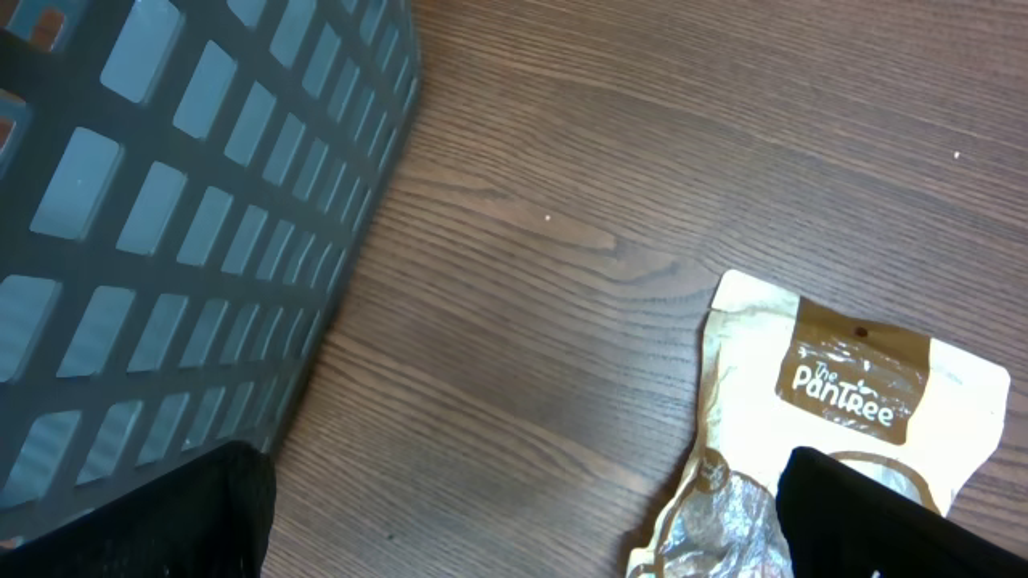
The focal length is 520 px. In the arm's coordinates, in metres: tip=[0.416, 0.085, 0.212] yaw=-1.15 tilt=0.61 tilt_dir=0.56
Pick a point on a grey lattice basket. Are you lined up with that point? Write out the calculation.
Grey lattice basket: pixel (204, 114)
Going straight down, the gripper lands at: (547, 400)
Error right in the picture ≈ -0.093 m
Error up in the picture ≈ 0.090 m
Picture right, in the arm's axes = (cos(yaw), sin(yaw)) = (cos(-1.15), sin(-1.15)) = (0.408, -0.913)
Picture up, in the arm's axes = (-sin(yaw), cos(yaw)) = (0.913, 0.408)
Move = error right × picture right + error up × picture up = -0.093 × (0.408, -0.913) + 0.090 × (0.913, 0.408) = (0.044, 0.122) m
New position = tip + move = (0.416, 0.085) + (0.044, 0.122) = (0.460, 0.207) m
Length of the move = √(0.044² + 0.122²) = 0.130 m
Lined up (within 0.02 m)? 0.130 ≥ 0.02, so no
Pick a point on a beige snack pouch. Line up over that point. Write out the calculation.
Beige snack pouch: pixel (829, 382)
Going straight down, the gripper lands at: (547, 400)
Error right in the picture ≈ 0.149 m
Error up in the picture ≈ 0.013 m
Picture right, in the arm's axes = (cos(yaw), sin(yaw)) = (cos(-1.15), sin(-1.15)) = (0.408, -0.913)
Picture up, in the arm's axes = (-sin(yaw), cos(yaw)) = (0.913, 0.408)
Move = error right × picture right + error up × picture up = 0.149 × (0.408, -0.913) + 0.013 × (0.913, 0.408) = (0.073, -0.131) m
New position = tip + move = (0.416, 0.085) + (0.073, -0.131) = (0.489, -0.046) m
Length of the move = √(0.073² + (-0.131)²) = 0.150 m
Already lined up (within 0.02 m)? 0.150 ≥ 0.02, so no
